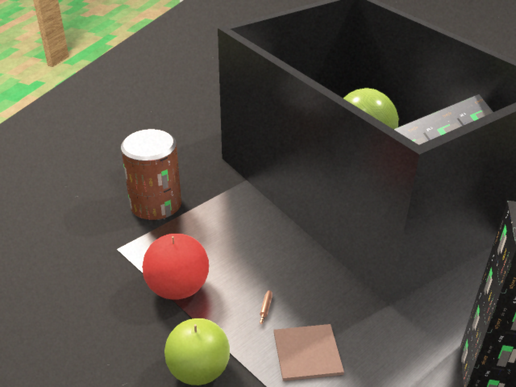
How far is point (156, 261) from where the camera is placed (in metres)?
0.709

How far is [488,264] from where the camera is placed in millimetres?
613

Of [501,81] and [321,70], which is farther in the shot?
[321,70]

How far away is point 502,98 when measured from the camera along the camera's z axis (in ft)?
2.632

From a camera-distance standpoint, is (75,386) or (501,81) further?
(501,81)

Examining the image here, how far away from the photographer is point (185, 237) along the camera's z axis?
73.5 cm

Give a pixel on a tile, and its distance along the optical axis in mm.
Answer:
(307, 352), 682 mm

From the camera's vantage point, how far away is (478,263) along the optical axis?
803 mm

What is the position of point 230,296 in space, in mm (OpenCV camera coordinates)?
(-33, 126, 754)

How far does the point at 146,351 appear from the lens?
27.14 inches

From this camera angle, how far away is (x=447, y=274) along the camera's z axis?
2.581 feet

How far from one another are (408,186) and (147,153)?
0.348 meters

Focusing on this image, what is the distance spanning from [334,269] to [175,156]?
10.24 inches

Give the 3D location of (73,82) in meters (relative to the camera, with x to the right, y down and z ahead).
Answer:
(-0.359, -0.216, 1.198)

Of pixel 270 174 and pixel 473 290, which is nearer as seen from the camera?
pixel 473 290

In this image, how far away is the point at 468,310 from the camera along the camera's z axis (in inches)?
29.07

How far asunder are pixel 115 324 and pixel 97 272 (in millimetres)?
93

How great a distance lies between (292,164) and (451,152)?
0.233 meters
